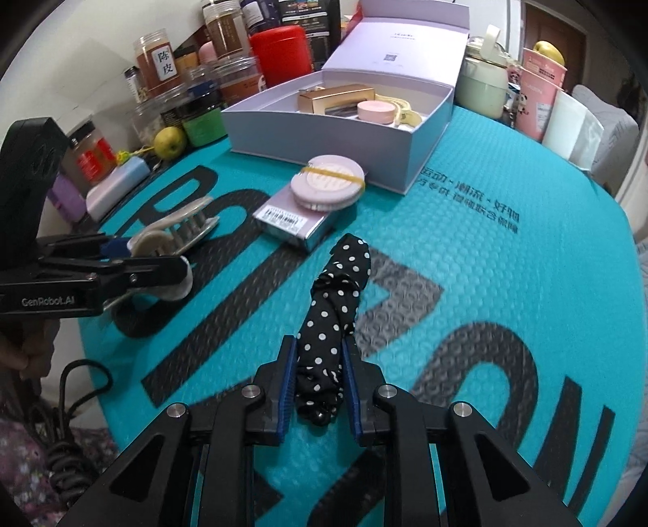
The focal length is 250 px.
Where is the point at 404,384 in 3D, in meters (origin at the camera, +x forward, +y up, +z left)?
(0.115, -0.055, -0.044)

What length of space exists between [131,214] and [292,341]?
277mm

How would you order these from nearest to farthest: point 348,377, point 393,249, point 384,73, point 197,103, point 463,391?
point 348,377 < point 463,391 < point 393,249 < point 197,103 < point 384,73

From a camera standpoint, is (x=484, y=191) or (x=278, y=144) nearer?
(x=484, y=191)

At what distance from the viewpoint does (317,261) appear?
6.44 inches

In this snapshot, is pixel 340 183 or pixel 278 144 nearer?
pixel 340 183

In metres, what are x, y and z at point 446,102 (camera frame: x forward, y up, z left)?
(0.205, 0.198, -0.145)

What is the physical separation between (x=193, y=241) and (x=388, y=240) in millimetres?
147

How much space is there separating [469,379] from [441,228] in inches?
4.31

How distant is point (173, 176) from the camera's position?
0.885 ft

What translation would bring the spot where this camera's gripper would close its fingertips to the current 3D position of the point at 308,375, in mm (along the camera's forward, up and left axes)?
(-27, -6, 6)

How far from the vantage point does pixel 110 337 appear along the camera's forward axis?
0.14 metres

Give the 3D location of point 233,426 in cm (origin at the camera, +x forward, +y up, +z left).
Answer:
(5.8, -4.2, 2.4)

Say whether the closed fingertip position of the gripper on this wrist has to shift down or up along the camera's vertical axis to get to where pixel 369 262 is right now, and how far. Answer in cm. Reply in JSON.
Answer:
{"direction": "up", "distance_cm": 4.5}

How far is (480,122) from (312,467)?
1.474 ft

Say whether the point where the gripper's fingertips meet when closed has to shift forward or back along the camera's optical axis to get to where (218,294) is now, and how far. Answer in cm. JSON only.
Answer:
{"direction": "forward", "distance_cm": 2.8}

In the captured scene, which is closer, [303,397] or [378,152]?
[303,397]

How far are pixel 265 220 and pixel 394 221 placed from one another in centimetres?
9.4

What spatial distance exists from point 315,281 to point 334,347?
3.6cm

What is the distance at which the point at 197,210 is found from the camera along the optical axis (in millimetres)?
169

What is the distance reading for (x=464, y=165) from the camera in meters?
0.21

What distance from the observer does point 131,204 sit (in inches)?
10.00

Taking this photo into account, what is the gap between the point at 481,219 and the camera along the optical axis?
169 millimetres

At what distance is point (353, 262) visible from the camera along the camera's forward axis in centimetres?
13.4

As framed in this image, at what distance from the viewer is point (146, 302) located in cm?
15.9

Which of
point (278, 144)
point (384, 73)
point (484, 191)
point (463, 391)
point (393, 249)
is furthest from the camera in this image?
point (384, 73)

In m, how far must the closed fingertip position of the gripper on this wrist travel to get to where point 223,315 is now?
0.07
